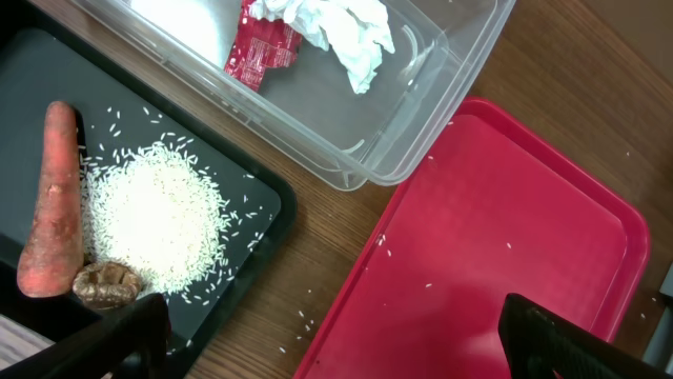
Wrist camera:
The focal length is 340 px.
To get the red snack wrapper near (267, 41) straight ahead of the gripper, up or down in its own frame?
For pointing at the red snack wrapper near (267, 41), the required vertical shift in the gripper's frame is up.
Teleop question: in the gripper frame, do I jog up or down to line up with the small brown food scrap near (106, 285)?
In gripper coordinates, the vertical direction toward the small brown food scrap near (106, 285) is down.
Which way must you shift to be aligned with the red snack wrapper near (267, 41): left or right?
For the red snack wrapper near (267, 41), it's left.
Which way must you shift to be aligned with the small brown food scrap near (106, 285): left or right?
For the small brown food scrap near (106, 285), it's left.
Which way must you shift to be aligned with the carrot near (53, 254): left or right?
For the carrot near (53, 254), it's left.
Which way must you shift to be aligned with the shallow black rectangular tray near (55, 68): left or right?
For the shallow black rectangular tray near (55, 68), it's left.
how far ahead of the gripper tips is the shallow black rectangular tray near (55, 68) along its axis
The shallow black rectangular tray near (55, 68) is 0.214 m ahead.
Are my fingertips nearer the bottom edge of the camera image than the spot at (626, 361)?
No.
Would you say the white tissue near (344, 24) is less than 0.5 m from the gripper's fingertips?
Yes
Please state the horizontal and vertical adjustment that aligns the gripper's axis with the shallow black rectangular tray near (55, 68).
The alignment correction needed for the shallow black rectangular tray near (55, 68) in the tool frame is 0.226 m left and 0.041 m up.
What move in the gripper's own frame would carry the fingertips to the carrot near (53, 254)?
The fingertips will meet the carrot near (53, 254) after a gripper-frame move of 0.202 m left, 0.074 m down and 0.125 m forward.
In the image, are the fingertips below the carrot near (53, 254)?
Yes.
